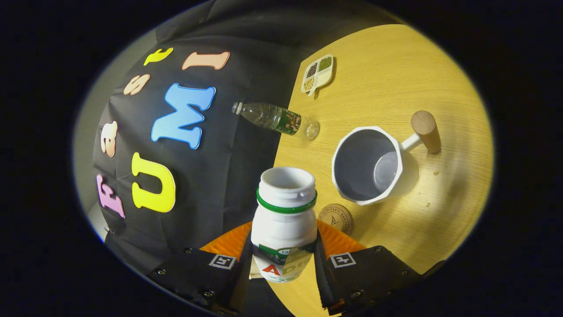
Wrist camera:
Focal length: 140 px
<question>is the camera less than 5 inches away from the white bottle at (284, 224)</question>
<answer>yes</answer>
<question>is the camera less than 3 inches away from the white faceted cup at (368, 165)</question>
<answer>no</answer>
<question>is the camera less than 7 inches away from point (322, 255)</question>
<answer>yes</answer>
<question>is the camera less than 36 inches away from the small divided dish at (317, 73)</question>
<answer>yes</answer>
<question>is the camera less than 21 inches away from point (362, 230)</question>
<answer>yes</answer>
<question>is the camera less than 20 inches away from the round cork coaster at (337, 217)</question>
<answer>yes</answer>
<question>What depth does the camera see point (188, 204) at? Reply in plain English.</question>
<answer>From where the picture was taken, point (188, 204) is about 21.5 inches away.</answer>
